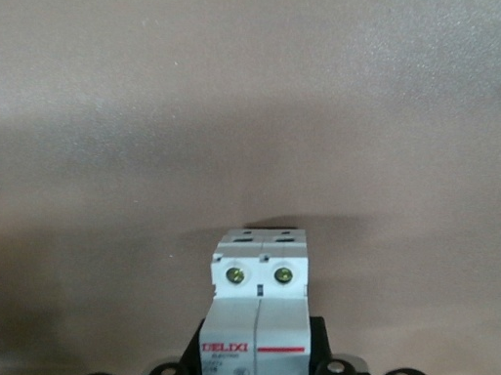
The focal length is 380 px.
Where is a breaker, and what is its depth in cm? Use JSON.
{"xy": [255, 334], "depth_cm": 12.8}
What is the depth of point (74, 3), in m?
0.17
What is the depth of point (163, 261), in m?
0.20
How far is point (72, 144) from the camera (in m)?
0.18
